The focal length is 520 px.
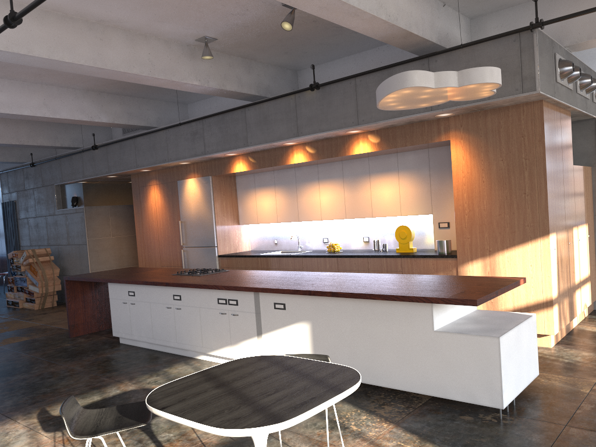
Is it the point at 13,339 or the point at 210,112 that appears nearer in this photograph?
the point at 13,339

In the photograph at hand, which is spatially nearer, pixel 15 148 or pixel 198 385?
pixel 198 385

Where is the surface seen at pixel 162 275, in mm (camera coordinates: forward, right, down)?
(7206, -2198, 563)

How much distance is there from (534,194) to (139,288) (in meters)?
5.06

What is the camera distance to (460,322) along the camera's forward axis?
444 cm

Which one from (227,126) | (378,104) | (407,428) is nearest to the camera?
(407,428)

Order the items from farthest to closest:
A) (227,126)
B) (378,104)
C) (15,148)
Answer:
(15,148)
(227,126)
(378,104)

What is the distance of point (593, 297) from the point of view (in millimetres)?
7181

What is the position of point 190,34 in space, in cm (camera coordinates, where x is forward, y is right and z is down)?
(632, -160, -246)

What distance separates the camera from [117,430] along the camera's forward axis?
8.19 feet

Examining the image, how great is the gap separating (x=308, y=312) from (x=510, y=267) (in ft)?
8.05

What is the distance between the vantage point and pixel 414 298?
4.15m

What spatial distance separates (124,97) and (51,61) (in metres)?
3.80

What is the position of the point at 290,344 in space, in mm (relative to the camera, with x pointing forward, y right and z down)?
(5233, -296, 1118)

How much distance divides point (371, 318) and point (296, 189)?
431 centimetres

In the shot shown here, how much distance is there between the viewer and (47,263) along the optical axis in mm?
11478

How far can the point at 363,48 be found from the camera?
24.2ft

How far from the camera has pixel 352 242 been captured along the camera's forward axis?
26.9 feet

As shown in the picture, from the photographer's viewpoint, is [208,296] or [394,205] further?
[394,205]

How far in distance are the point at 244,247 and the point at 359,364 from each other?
525 centimetres

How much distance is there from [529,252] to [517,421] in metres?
2.33

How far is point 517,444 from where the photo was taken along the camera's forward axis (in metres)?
3.54

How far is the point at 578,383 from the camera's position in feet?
15.1
